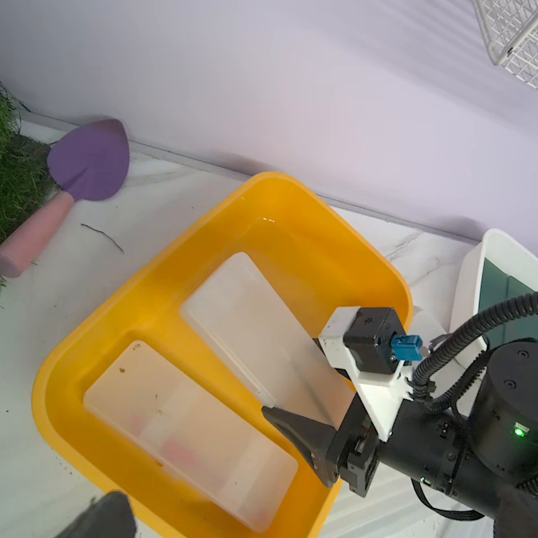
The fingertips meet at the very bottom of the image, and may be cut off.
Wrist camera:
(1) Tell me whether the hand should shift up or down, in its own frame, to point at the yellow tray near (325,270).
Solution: down
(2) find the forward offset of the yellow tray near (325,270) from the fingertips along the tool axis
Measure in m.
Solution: 0.411
